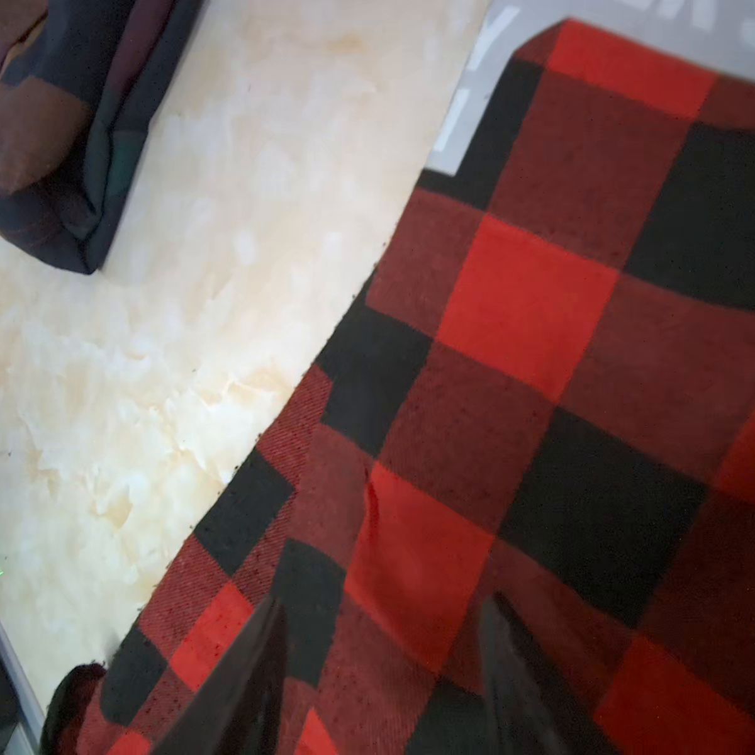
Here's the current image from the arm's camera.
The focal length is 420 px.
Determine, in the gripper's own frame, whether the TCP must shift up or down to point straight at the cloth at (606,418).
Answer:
up
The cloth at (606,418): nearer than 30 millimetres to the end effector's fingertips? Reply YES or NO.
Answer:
NO
